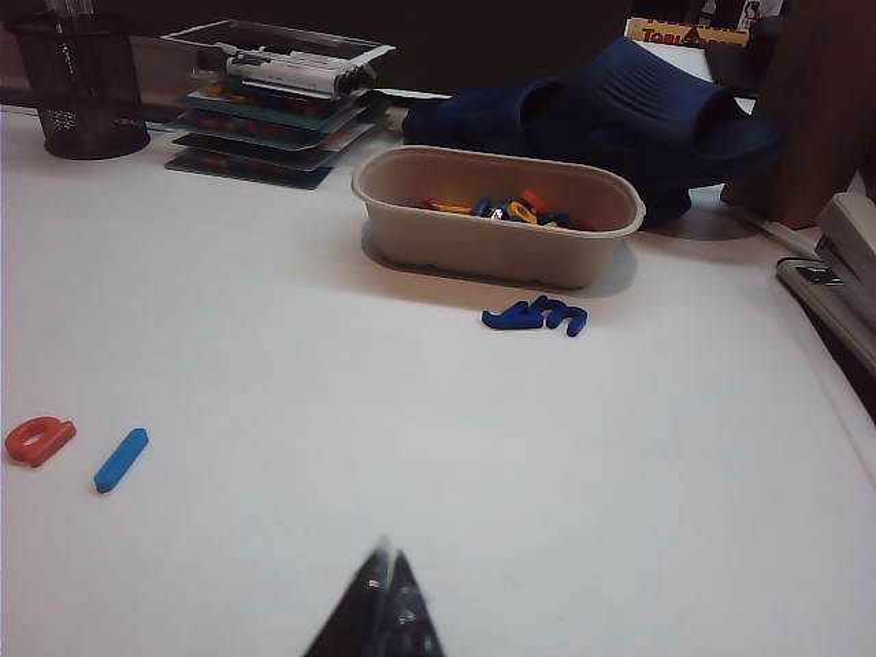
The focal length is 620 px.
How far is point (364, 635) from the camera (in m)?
0.08
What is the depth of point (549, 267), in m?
0.39
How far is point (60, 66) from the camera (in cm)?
48.6
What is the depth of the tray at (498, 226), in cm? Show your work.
Actual size ≈ 16.2 cm
Edge pixels: (364, 202), (630, 234)
Size in pixels = √((630 − 364)² + (234 − 202)²) = 268 px
Distance = focal length × actual size ÷ size in pixels = 620 × 16.2 ÷ 268 = 37.5 cm
